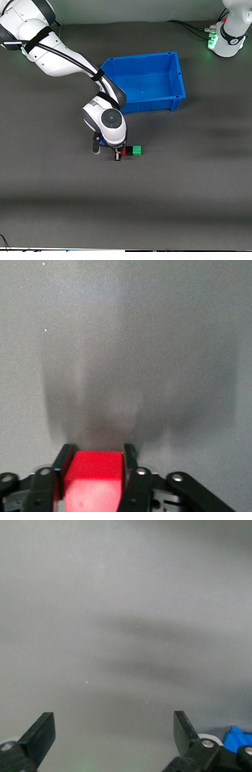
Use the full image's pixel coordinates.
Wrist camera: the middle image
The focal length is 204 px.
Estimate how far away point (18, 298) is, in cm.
14.9
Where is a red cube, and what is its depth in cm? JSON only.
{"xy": [94, 478], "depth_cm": 12.0}
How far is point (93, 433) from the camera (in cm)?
15.8
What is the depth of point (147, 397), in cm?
15.1
